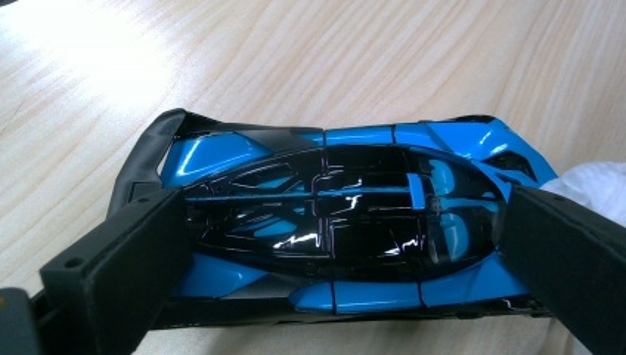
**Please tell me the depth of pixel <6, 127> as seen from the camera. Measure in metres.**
That's 0.15 m.

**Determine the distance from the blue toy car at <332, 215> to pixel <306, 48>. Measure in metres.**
Roughly 0.11 m.

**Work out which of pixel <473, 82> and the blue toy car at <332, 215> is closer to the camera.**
That would be the blue toy car at <332, 215>.

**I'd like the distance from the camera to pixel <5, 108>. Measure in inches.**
Maybe 6 in.

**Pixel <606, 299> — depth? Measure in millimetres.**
Depth: 58 mm.

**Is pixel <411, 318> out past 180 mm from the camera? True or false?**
False.

